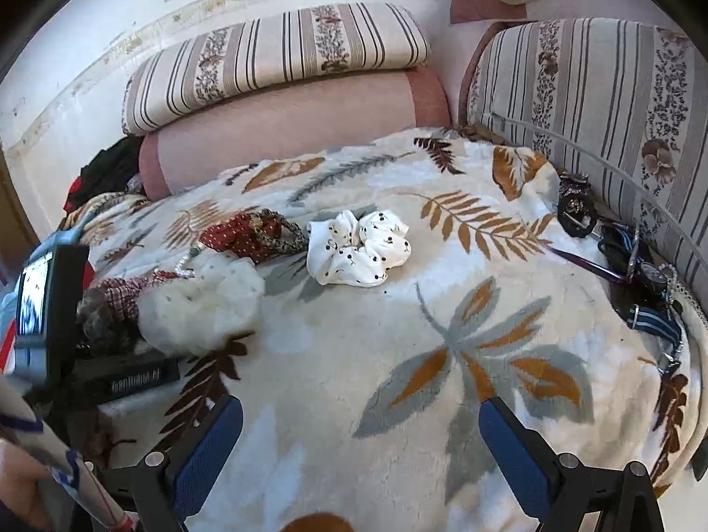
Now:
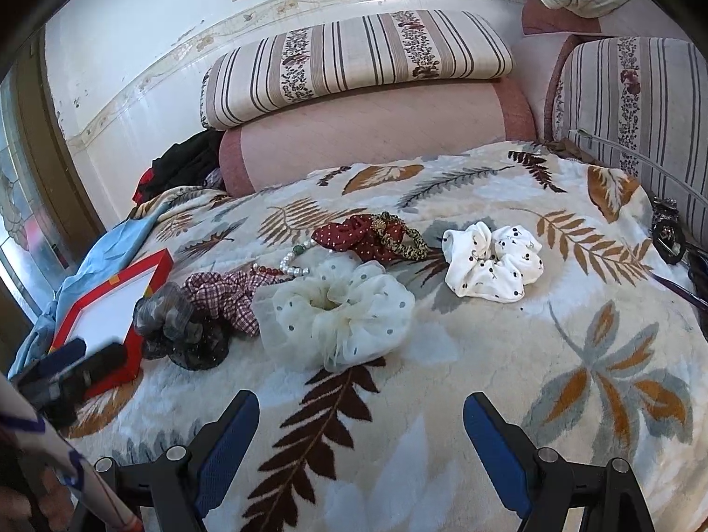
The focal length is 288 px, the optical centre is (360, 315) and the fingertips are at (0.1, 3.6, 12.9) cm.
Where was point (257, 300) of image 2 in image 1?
[143, 299]
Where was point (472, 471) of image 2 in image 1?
[317, 453]
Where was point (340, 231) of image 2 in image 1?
[217, 233]
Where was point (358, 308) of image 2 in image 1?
[220, 304]
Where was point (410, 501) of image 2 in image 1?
[263, 480]
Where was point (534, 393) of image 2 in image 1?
[383, 375]
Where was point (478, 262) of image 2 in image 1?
[336, 250]
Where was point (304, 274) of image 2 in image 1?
[192, 275]
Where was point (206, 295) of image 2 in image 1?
[112, 298]
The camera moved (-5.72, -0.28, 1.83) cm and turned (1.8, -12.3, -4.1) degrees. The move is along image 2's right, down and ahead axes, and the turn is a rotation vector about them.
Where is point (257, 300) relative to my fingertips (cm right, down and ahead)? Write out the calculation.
In image 1: (143, 299)
Lens distortion: too large to triangulate
Depth by eye ≈ 20.1 cm
Right of the camera ≈ -7.5 cm
Down from the camera ≈ -1.1 cm
From the fingertips = (right, down, depth) − fingertips = (-7.5, -1.1, 20.1) − (0.1, 3.6, 12.9) = (-7.6, -4.7, 7.2) cm
Would the fingertips close on that exact spot? no
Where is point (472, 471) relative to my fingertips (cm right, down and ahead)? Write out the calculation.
In image 1: (317, 453)
Lens distortion: too large to triangulate
Depth by eye ≈ 12.7 cm
Right of the camera ≈ 5.9 cm
Down from the camera ≈ 8.2 cm
From the fingertips = (right, down, depth) − fingertips = (5.9, 8.2, 12.7) − (0.1, 3.6, 12.9) = (5.8, 4.6, -0.2) cm
Would the fingertips close on that exact spot? no
